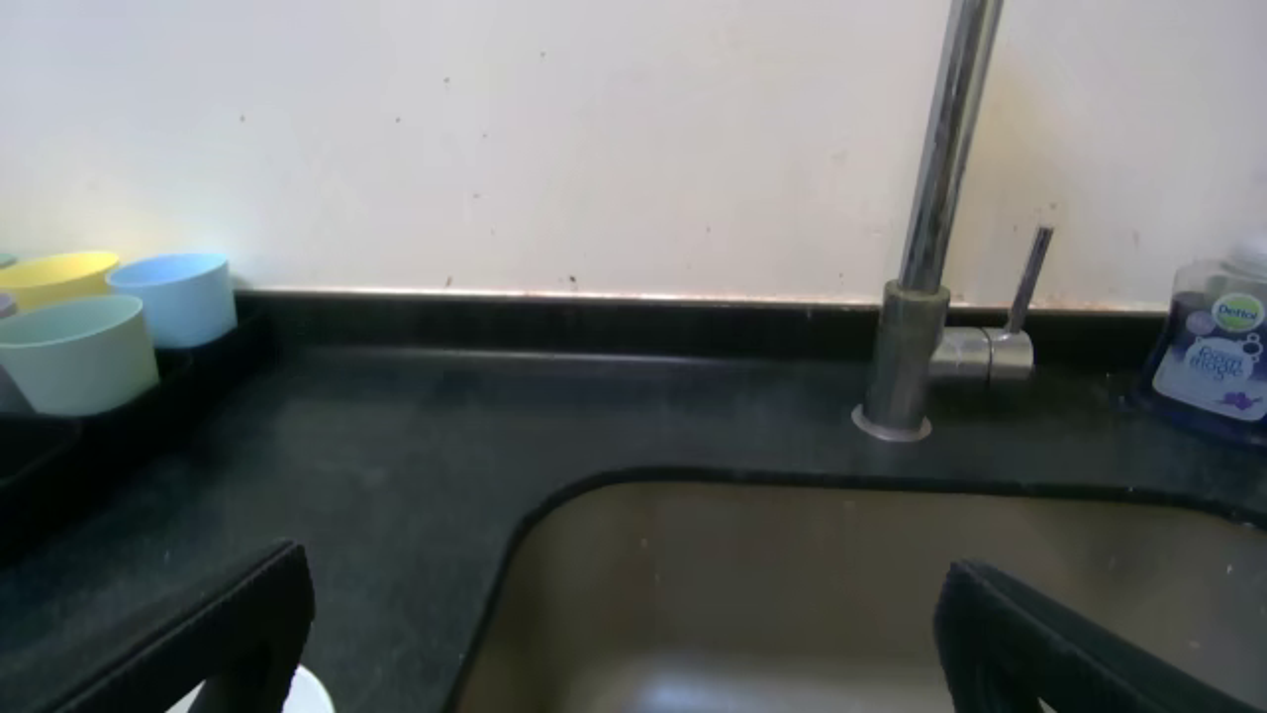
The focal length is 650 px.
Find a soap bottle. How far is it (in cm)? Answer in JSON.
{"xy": [1210, 357], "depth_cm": 40.2}
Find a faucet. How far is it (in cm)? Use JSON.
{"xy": [931, 258], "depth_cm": 36.3}
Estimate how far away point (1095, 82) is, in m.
0.411
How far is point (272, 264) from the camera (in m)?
0.510
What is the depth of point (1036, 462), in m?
0.384
